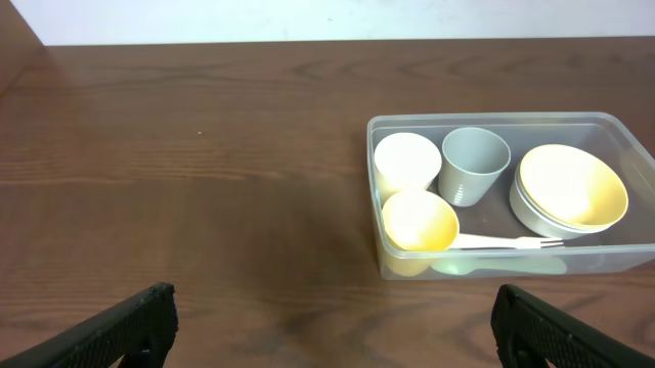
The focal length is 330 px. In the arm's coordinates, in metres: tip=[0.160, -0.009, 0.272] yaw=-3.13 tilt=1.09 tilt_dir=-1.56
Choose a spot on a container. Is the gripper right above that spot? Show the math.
Container: pixel (491, 119)
Where the gripper would land: below the image
Offset right in the image ≈ 0.200 m
Offset up in the image ≈ 0.278 m
Image right, in the arm's axes = (cos(yaw), sin(yaw)) = (cos(-3.13), sin(-3.13)) = (-1.000, -0.012)
Image up, in the arm's axes = (-sin(yaw), cos(yaw)) = (0.012, -1.000)
Move = offset right × image right + offset up × image up = 0.200 × (-1.000, -0.012) + 0.278 × (0.012, -1.000) = (-0.197, -0.280) m
Goal = tip + move = (0.160, -0.009) + (-0.197, -0.280) = (-0.037, -0.289) m
Length of the move = √((-0.197)² + (-0.280)²) = 0.342 m
Lined up (within 0.02 m)? 0.342 ≥ 0.02, so no
